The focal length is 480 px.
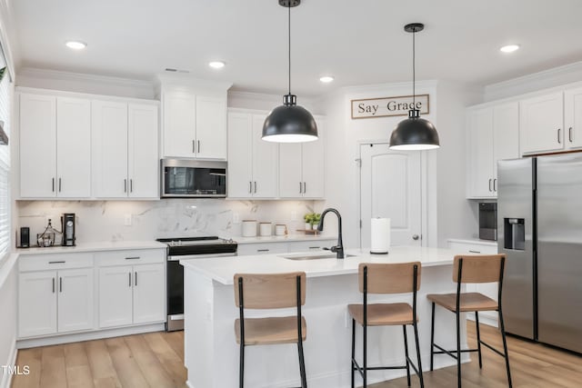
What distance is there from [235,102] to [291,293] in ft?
12.0

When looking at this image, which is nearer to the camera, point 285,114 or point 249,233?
point 285,114

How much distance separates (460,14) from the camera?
3.49 meters

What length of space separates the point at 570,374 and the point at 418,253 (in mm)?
1437

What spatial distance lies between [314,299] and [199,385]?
961 millimetres

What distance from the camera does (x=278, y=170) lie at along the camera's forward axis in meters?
5.80

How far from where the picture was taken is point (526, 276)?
14.5 ft

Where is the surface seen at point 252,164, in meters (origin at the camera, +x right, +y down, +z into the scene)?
(-0.46, -0.34, 5.64)

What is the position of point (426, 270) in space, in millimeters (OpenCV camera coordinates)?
(1058, 599, 3738)

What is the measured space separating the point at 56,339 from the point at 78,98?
2.34m

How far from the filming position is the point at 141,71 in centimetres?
489

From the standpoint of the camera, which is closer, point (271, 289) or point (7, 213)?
point (271, 289)

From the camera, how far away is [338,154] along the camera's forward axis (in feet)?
19.0

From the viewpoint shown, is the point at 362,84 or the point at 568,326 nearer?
the point at 568,326

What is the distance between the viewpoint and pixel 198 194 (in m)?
5.22

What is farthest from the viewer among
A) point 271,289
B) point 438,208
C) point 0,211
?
point 438,208

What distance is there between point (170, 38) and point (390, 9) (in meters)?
1.79

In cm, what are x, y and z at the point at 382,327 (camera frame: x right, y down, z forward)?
(68, 99, 354)

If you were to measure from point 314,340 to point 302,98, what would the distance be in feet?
12.2

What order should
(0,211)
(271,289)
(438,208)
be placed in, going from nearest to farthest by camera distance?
(271,289), (0,211), (438,208)

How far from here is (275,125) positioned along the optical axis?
122 inches

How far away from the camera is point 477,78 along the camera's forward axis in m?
5.28

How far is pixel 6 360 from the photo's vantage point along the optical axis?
3.36 m
